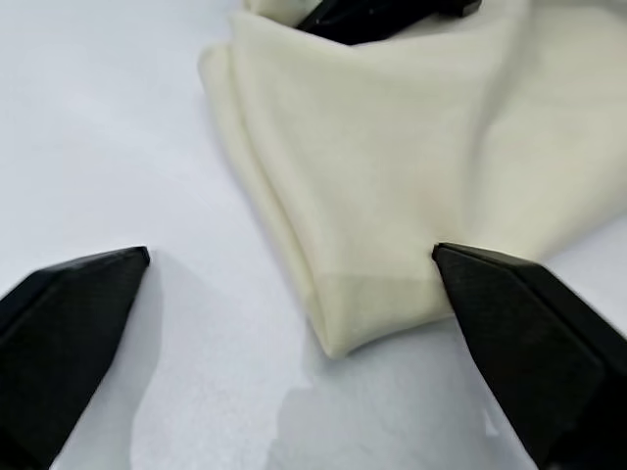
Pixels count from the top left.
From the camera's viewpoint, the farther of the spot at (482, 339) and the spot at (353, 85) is the spot at (353, 85).
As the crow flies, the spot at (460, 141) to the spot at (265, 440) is 11.8 cm.
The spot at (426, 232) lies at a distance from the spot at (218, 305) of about 7.2 cm.
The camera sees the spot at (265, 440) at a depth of 8.0 cm.
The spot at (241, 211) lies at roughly 10.8 cm from the camera.
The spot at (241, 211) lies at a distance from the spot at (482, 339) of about 8.4 cm.
